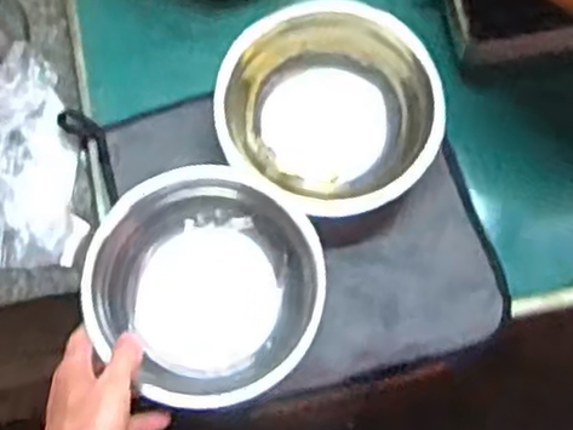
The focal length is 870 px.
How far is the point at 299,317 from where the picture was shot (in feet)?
2.264

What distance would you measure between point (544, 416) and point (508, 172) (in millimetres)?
697

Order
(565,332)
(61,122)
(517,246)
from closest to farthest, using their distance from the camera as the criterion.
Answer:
(61,122)
(517,246)
(565,332)

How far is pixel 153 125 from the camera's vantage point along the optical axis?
2.554ft

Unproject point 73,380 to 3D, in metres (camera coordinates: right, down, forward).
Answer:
(-0.150, 0.116, 0.610)

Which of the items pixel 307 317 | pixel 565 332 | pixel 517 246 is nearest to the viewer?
pixel 307 317

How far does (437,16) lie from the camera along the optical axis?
2.867 ft

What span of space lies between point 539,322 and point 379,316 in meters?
0.782

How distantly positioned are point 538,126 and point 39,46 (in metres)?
0.488

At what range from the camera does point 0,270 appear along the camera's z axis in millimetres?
764

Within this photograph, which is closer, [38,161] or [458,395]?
[38,161]

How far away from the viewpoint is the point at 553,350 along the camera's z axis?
1424 millimetres

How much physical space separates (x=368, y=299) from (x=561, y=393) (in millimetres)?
820

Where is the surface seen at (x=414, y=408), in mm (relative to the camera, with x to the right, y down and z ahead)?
(222, 335, 1505)

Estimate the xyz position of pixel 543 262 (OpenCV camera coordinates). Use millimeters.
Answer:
(259, 48, 879)

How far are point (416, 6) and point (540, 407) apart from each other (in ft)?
2.709

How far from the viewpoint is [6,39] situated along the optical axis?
2.530 ft

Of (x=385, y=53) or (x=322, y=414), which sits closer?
(x=385, y=53)

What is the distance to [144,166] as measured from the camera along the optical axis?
2.464ft

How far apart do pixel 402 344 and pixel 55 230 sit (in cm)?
32.3

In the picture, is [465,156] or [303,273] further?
[465,156]

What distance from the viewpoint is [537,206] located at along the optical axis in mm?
877

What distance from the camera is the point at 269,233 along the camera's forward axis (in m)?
0.719
